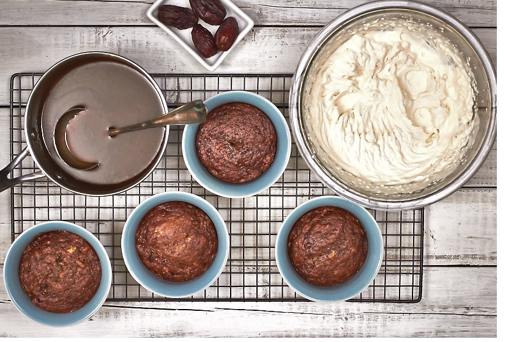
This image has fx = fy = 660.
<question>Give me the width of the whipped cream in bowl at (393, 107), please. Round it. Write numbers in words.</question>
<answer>eighteen centimetres</answer>
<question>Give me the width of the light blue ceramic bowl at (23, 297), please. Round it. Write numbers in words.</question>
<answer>ten centimetres</answer>
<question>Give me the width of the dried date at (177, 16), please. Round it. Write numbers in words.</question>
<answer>two centimetres</answer>
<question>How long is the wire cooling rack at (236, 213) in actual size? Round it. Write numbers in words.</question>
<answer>forty-three centimetres</answer>
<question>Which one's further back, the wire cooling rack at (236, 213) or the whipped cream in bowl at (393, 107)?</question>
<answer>the wire cooling rack</answer>
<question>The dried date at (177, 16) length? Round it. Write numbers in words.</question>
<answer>four centimetres</answer>
